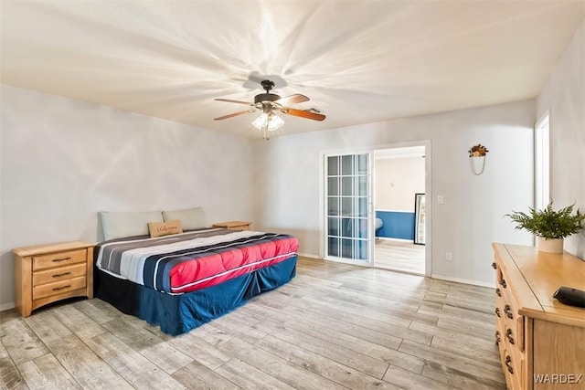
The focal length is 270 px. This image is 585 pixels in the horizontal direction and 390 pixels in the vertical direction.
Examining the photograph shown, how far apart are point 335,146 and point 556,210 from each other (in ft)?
10.6

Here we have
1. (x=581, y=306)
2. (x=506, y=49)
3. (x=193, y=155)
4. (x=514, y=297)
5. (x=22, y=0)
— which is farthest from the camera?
(x=193, y=155)

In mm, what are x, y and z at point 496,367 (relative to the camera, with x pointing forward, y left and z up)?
(2000, -1536, -1299)

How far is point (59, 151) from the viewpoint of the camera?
11.0 ft

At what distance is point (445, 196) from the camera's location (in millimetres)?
3990

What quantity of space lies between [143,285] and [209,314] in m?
0.73

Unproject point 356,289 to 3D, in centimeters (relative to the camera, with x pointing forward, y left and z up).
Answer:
(363, -88, -129)

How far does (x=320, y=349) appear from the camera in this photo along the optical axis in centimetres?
226

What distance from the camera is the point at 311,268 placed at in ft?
15.2

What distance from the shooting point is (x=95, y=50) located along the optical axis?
2240 mm

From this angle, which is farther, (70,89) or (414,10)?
(70,89)

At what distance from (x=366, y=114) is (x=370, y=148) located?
709mm

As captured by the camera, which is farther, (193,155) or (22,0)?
(193,155)

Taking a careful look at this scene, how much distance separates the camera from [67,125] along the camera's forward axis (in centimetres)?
341

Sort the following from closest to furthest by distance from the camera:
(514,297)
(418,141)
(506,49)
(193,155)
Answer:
(514,297) < (506,49) < (418,141) < (193,155)

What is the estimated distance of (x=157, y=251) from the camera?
2938mm

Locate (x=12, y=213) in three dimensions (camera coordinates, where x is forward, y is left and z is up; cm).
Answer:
(300, 316, -21)

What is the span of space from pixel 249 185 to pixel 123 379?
444cm

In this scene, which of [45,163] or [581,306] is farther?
[45,163]

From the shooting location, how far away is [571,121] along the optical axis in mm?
2037

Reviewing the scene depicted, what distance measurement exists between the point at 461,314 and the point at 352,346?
55.5 inches

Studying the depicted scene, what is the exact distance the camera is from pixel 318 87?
3014 millimetres

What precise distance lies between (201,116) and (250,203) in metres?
2.38
